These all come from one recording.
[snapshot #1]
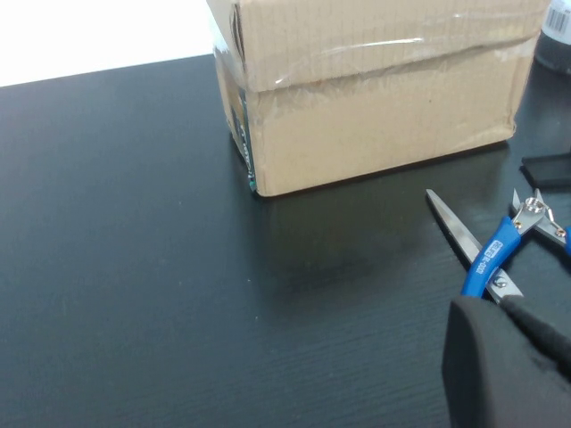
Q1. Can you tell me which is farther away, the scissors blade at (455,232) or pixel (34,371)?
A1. The scissors blade at (455,232)

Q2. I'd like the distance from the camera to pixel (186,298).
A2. 30.2 cm

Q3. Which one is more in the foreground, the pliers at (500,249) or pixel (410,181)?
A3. The pliers at (500,249)

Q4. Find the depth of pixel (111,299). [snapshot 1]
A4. 30.4 cm

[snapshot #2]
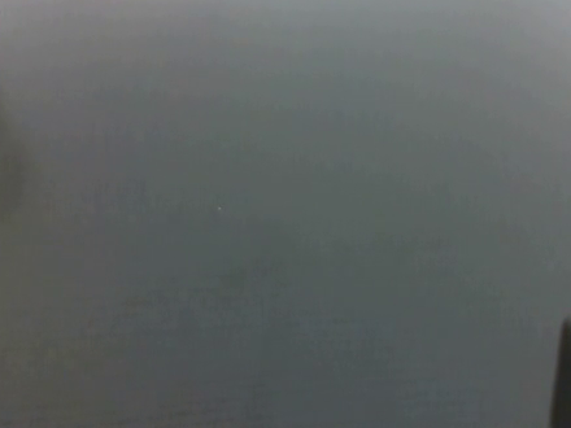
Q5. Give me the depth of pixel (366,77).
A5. 45.5 cm

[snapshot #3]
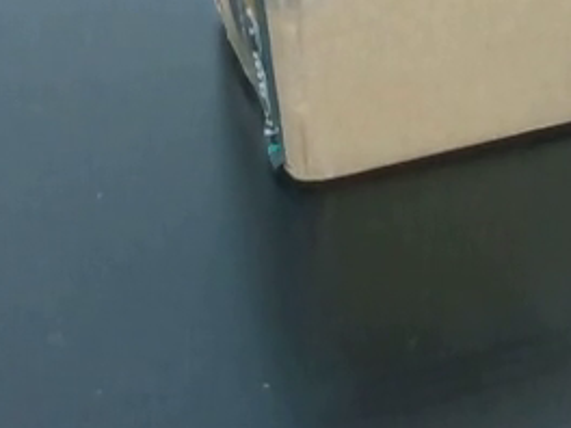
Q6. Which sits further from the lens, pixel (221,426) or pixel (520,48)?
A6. Pixel (520,48)

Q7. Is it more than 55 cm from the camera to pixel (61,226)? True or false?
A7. False

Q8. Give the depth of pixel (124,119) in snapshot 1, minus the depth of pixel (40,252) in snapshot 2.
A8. 13.6 cm

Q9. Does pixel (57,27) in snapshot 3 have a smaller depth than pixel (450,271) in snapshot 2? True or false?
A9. False

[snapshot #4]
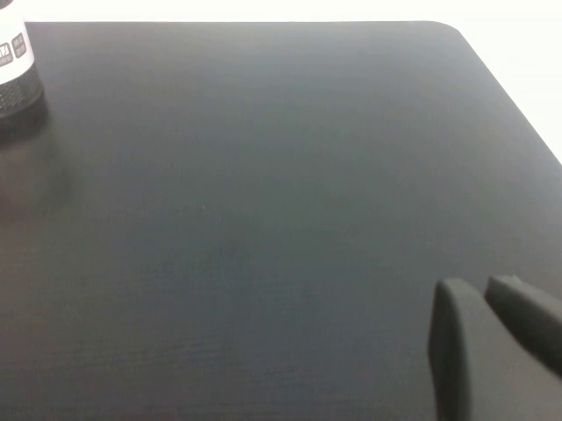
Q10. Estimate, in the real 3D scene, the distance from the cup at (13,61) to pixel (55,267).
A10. 20.2 cm

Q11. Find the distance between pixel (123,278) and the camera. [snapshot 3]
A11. 34.1 cm

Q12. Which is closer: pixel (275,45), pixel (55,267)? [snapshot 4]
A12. Pixel (55,267)

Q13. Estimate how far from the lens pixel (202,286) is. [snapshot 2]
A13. 31.0 cm

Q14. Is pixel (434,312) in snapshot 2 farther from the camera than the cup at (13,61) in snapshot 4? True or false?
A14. False

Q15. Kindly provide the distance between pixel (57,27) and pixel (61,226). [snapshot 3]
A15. 10.6 cm

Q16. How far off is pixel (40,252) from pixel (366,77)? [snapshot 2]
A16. 22.0 cm

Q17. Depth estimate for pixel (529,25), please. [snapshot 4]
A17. 62.6 cm

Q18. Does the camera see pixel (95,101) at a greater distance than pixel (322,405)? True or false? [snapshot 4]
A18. True

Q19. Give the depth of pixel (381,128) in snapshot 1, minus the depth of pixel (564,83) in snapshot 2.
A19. -11.2 cm

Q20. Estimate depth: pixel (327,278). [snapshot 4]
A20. 30.5 cm

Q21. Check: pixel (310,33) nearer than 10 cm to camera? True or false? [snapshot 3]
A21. False

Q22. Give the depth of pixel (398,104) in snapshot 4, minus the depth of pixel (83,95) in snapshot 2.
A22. 7.1 cm

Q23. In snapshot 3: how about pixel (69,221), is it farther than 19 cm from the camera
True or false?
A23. True

